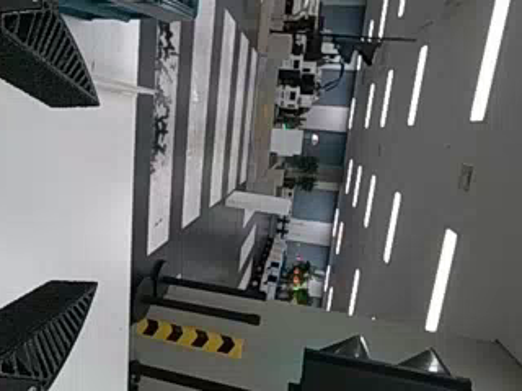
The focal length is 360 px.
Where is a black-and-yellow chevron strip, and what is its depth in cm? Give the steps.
Position in the image: (190, 338)
Opposite edges: (137, 324), (242, 350)
Size in the image = sqrt((242 - 137)^2 + (350 - 324)^2) = 108 px
Actual size ≈ 77.5 cm
Depth = focal length * actual size / size in the image = 360 * 77.5 / 108 = 258.3 cm
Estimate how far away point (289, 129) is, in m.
8.65
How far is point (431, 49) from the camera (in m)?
5.28
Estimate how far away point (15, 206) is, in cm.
40.8
